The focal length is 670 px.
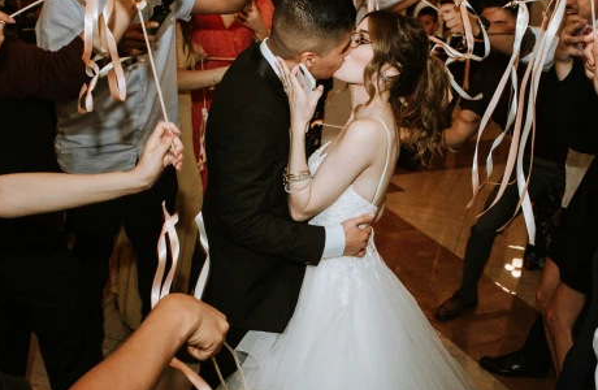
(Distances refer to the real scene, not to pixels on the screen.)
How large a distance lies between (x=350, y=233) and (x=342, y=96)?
276 cm

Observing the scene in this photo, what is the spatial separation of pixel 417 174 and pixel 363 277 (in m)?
3.83

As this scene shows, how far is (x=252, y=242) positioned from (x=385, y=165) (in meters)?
0.50

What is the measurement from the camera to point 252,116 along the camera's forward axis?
78.6 inches

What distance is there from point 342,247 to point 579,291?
0.99 metres

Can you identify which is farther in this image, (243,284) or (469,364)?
(469,364)

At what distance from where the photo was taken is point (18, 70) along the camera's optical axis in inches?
79.0

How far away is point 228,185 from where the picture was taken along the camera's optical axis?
203 centimetres

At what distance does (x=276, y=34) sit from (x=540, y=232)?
2943 millimetres

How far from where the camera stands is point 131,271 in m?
3.41

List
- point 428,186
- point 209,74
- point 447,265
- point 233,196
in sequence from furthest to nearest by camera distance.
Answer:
point 428,186 > point 447,265 > point 209,74 > point 233,196

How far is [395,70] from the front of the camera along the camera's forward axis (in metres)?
2.23

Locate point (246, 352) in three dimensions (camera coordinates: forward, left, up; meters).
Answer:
(2.19, 0.17, -0.51)

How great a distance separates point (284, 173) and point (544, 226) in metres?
2.77

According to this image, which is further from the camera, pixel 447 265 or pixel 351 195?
pixel 447 265

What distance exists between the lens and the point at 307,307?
2.17m

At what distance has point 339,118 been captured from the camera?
471 centimetres

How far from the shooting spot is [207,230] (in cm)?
226

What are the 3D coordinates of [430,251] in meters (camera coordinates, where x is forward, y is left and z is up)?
(4.50, -0.89, -0.38)

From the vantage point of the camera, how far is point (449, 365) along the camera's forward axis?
231 cm

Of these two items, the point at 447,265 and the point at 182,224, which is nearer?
the point at 182,224

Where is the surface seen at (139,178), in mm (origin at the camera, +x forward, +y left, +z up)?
(1611, 377, 38)

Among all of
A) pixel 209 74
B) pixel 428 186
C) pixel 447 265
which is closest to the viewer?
pixel 209 74
